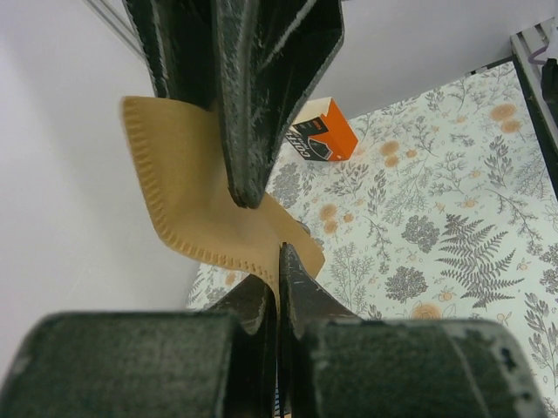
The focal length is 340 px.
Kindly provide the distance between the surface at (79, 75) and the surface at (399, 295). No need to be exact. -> 29 in
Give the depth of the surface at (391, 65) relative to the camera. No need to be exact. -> 30 in
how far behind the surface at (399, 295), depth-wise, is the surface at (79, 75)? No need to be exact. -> 8 in
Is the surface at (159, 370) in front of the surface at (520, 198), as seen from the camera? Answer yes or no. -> yes
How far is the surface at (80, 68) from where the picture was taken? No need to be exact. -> 28 in
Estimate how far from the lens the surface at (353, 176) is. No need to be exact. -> 28 in
